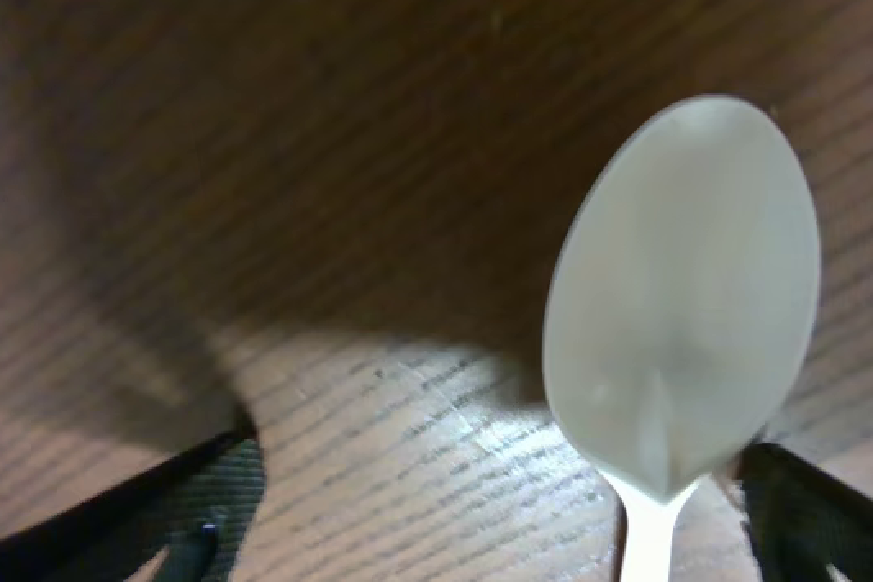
To line the gripper up with the white spoon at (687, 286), it should move 29 mm to the right and 37 mm up.
From the viewpoint of this photo, the white spoon is 82 mm away.
